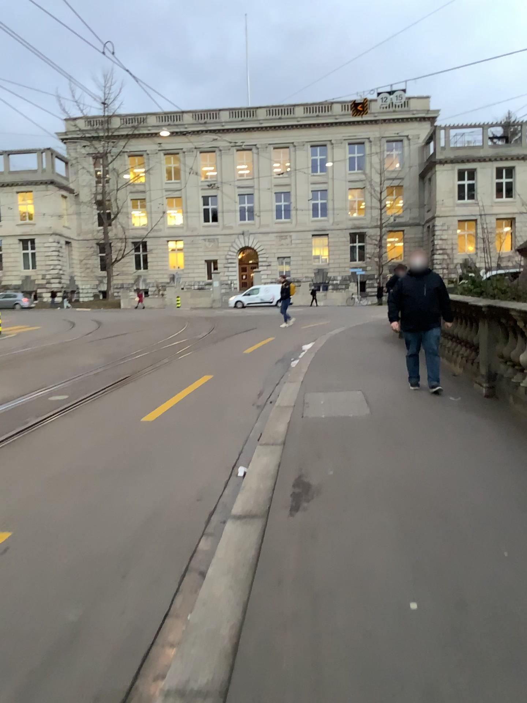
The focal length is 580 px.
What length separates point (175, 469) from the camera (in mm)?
4859

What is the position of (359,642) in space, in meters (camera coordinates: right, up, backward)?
(0.39, -1.19, -2.32)

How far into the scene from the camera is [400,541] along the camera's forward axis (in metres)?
3.17

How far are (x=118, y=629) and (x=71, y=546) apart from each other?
0.98m

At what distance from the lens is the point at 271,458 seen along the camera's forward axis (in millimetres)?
4824

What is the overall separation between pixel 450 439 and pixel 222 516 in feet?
7.14

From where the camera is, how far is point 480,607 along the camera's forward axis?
2521 mm

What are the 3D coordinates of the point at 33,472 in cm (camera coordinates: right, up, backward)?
(-189, -106, -478)

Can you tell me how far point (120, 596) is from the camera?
2945 millimetres

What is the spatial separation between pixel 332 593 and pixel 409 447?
7.56 ft

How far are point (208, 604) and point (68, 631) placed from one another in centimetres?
64

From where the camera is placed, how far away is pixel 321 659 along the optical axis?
2246 mm

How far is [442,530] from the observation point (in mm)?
3277

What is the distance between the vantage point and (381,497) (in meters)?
3.79

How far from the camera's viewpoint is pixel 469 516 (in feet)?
11.3

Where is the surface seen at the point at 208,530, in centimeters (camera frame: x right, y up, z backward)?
(-35, -120, -375)
